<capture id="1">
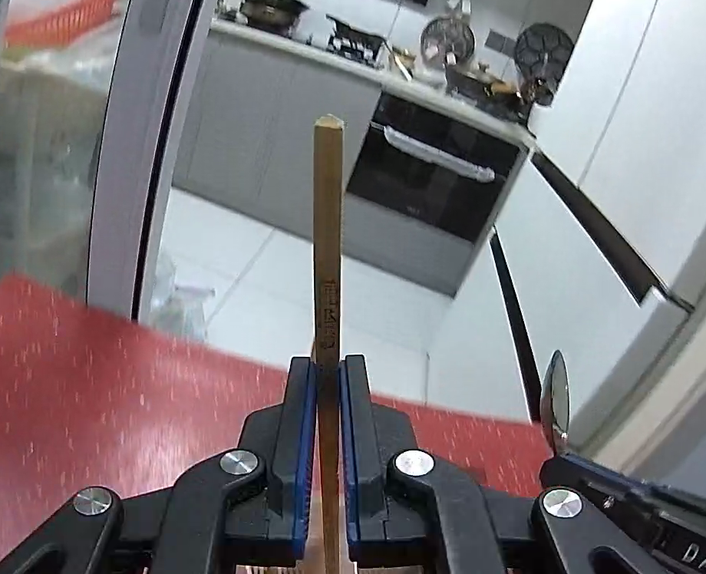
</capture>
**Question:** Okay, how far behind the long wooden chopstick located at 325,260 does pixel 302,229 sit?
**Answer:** around 6.2 ft

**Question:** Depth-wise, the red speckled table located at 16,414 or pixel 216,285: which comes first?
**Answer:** the red speckled table located at 16,414

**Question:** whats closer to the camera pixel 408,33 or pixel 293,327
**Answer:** pixel 293,327

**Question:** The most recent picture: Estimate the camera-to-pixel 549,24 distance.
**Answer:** around 6.1 ft

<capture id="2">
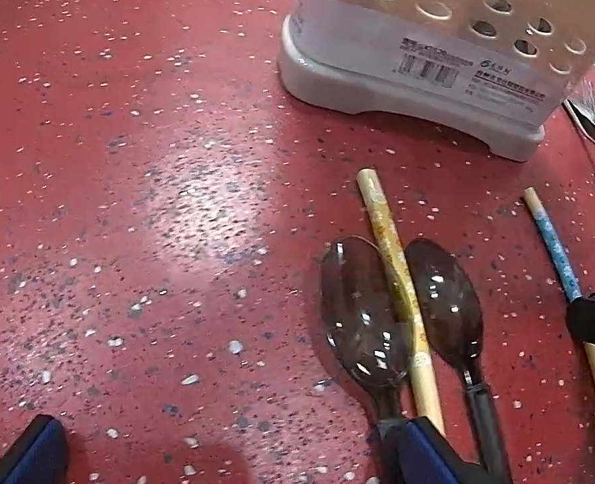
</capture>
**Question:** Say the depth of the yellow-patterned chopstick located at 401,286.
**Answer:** around 0.5 ft

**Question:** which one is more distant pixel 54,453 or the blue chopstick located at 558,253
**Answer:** the blue chopstick located at 558,253

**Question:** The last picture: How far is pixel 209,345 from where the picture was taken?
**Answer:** around 0.4 ft

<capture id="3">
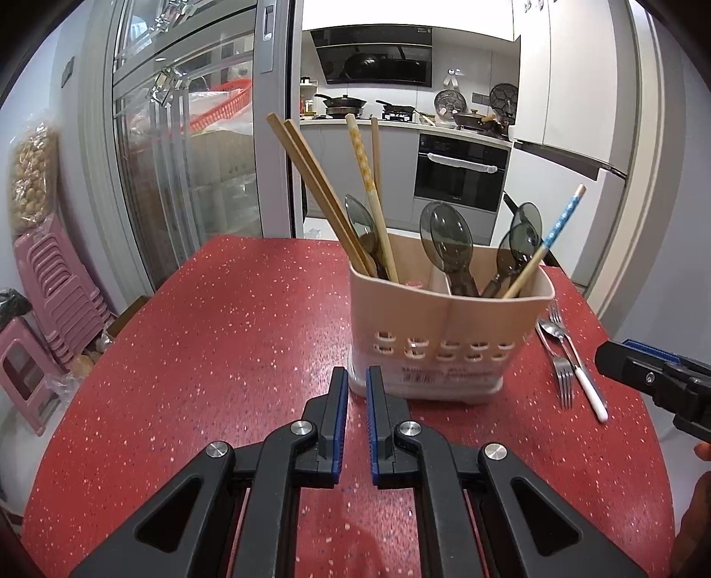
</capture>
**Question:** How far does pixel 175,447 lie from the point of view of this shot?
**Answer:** around 0.6 ft

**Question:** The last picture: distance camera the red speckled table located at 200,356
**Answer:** around 0.9 ft

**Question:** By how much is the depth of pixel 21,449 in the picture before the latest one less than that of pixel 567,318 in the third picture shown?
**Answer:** 0.9 ft

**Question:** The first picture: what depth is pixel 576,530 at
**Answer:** around 0.2 ft

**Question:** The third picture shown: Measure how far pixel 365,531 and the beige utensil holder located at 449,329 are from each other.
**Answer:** around 0.5 ft

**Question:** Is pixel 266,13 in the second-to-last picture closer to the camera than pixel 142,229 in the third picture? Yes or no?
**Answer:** yes

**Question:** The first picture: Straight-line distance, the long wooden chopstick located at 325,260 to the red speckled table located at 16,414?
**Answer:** around 1.4 ft

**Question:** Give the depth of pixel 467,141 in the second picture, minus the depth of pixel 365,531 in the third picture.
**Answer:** 0.2 ft

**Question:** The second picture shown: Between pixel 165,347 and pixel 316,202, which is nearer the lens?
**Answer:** pixel 165,347

